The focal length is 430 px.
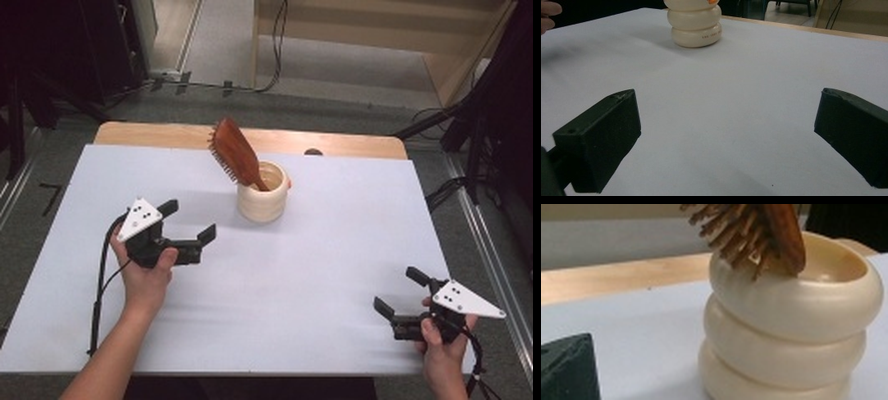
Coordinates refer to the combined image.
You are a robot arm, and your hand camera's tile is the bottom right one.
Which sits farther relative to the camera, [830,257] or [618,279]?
[618,279]

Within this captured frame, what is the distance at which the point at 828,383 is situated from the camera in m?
0.239

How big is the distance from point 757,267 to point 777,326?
32mm

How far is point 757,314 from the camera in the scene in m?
0.220

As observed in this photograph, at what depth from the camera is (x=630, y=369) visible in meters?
0.293

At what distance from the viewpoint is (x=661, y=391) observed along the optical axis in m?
0.276

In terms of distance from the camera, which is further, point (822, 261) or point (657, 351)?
point (657, 351)

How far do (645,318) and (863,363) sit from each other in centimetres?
18.1

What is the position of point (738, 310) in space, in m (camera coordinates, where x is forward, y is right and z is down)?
(0.227, 0.013, 0.005)

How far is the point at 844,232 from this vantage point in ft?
4.878

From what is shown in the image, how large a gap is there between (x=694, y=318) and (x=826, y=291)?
0.544 ft

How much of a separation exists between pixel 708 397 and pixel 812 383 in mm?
75

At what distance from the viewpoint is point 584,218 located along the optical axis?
1537 millimetres

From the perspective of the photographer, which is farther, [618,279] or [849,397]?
[618,279]

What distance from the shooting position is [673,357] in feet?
1.017

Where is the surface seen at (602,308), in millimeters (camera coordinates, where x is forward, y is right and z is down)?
(358, -89, 6)

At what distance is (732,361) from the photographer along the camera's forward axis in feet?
0.794

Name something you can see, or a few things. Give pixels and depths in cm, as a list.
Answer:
- cream ribbed holder (788, 336): 21.9 cm
